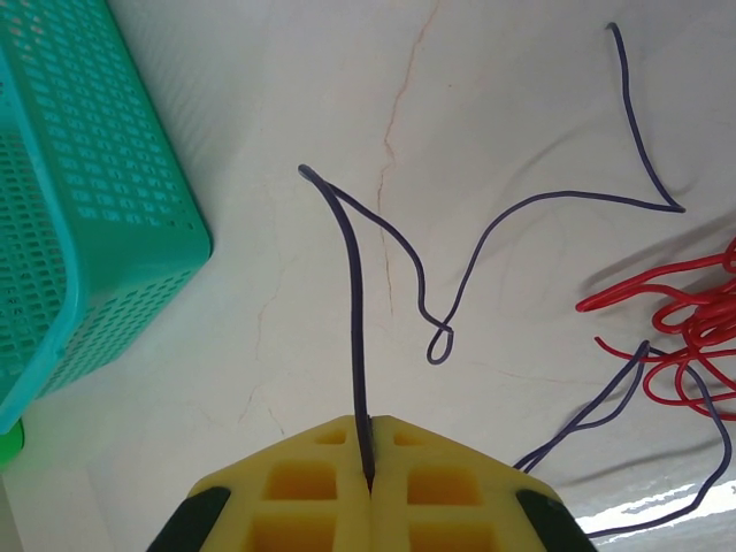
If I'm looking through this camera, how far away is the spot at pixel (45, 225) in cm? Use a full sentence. Seen from the camera, the spot at pixel (45, 225) lies at a depth of 43.7 centimeters.
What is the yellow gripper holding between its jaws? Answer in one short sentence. A dark blue wire is between the gripper's jaws.
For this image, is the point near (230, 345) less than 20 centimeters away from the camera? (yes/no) No.
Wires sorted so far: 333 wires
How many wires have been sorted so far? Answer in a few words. 333 wires
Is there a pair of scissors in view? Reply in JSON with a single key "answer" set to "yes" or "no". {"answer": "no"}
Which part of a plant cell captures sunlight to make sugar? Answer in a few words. The chloroplast
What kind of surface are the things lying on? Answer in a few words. A pale surface with thin cracks
